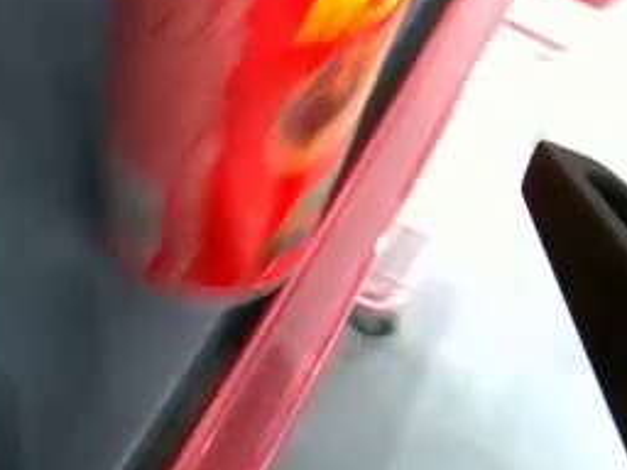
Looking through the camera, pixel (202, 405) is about 220mm away.
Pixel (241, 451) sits 237mm from the camera.
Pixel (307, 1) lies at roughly 153mm from the camera.
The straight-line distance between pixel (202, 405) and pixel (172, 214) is 54mm.
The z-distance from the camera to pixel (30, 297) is 223mm.
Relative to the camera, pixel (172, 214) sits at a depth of 203mm.
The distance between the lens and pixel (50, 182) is 244mm.
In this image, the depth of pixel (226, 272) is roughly 222mm.
